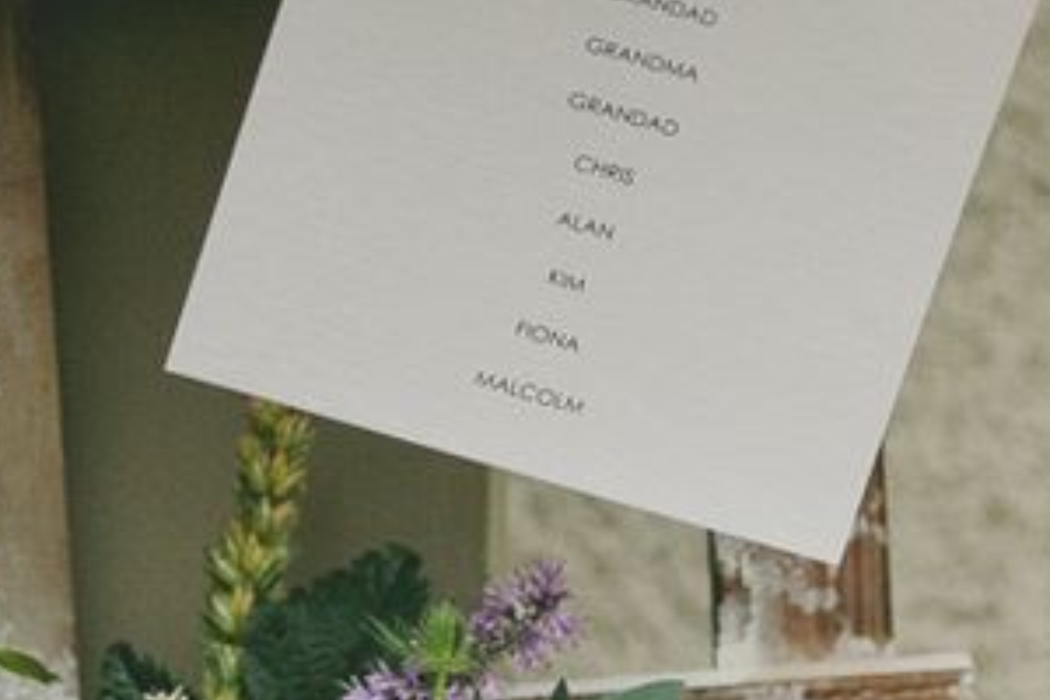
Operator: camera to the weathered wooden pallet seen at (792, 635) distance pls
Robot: approximately 99.8 centimetres
